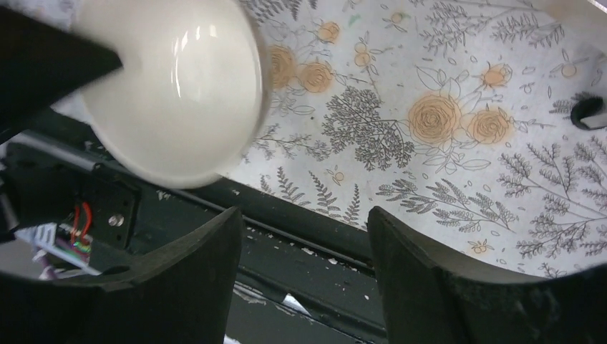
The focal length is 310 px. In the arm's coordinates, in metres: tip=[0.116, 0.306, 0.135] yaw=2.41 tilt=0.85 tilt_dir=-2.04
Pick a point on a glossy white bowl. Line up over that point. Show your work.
Glossy white bowl: pixel (175, 107)
Going straight down, the gripper lands at: (348, 187)
Gap right in the image: about -0.083 m
Gap up in the image: about 0.056 m
Image right, in the arm's axes = (cos(yaw), sin(yaw)) = (cos(2.41), sin(2.41)) = (-0.744, 0.668)
Image up, in the arm's axes = (-sin(yaw), cos(yaw)) = (-0.668, -0.744)
Move = gap right * image right + gap up * image up = -0.083 * (-0.744, 0.668) + 0.056 * (-0.668, -0.744) = (0.024, -0.097) m
Target = tip + move = (0.116, 0.306) + (0.024, -0.097) = (0.140, 0.209) m
Length of the move = sqrt(0.024^2 + (-0.097)^2) = 0.100 m
Lined up to begin with (within 0.02 m)? 0.100 >= 0.02, so no
